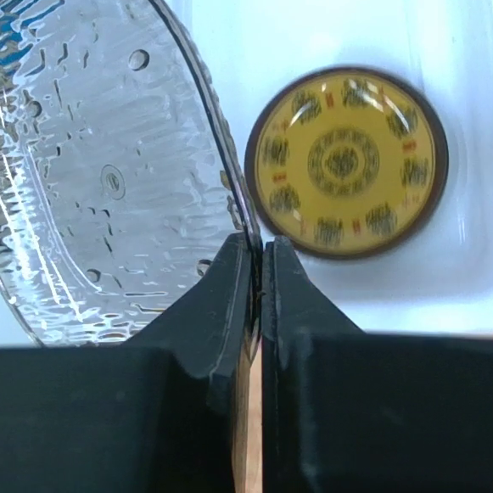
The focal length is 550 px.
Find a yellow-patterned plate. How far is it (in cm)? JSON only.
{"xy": [346, 149], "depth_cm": 41.7}
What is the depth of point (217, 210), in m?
0.166
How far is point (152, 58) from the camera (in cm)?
17.0
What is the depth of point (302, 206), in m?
0.421
